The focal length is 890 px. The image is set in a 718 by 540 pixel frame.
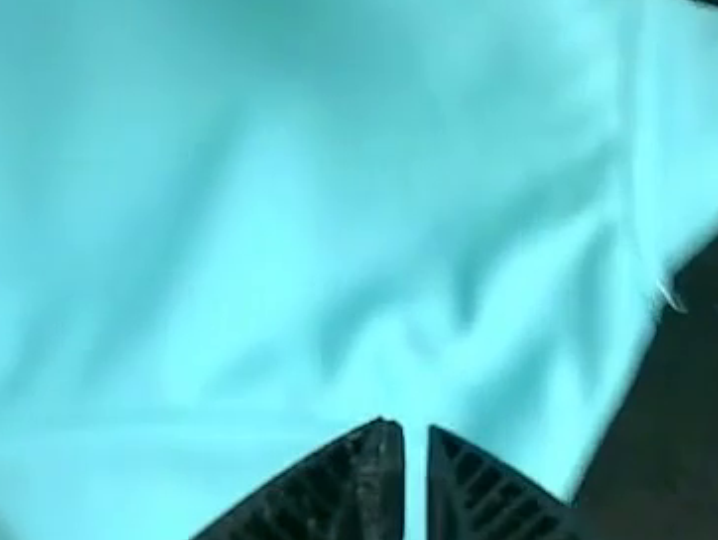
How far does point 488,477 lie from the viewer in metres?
0.117

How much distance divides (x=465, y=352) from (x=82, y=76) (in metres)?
0.115

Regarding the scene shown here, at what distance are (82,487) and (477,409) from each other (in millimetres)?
97

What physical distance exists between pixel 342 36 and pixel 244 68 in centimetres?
2.5

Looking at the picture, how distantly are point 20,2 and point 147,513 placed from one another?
127 mm

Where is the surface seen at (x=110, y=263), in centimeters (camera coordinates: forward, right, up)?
(22.9, -6.0, 0.1)

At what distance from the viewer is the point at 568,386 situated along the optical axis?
22.2 cm

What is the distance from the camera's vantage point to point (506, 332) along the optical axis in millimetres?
222

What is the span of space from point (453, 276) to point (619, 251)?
4.3 centimetres

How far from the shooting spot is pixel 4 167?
0.232 metres

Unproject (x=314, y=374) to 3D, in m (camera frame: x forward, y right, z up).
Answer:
(0.224, -0.011, -0.026)

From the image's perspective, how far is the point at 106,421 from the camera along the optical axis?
8.85 inches

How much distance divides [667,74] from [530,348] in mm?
79

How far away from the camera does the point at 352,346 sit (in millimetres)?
224

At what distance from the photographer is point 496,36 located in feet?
0.745

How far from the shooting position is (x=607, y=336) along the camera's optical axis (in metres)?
0.222

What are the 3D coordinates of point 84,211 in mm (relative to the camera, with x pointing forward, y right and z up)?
(230, -66, 14)

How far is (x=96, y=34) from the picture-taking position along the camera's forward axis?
232 mm
